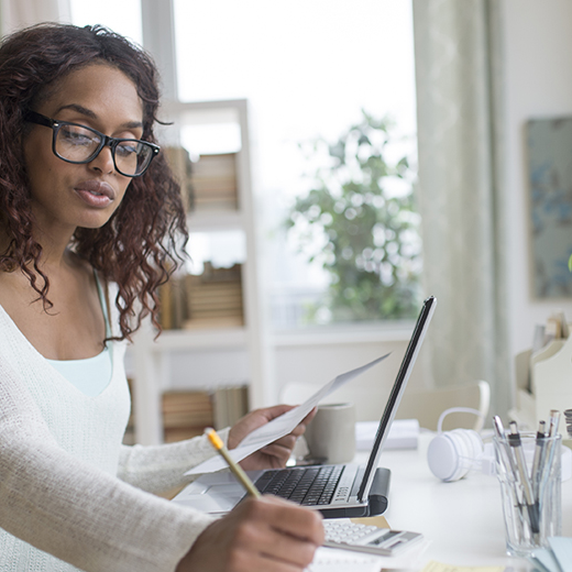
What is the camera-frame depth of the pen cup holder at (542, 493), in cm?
80.5
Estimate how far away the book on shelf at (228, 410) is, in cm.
318.6
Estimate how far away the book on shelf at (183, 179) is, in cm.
305.5
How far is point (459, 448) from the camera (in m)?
1.199
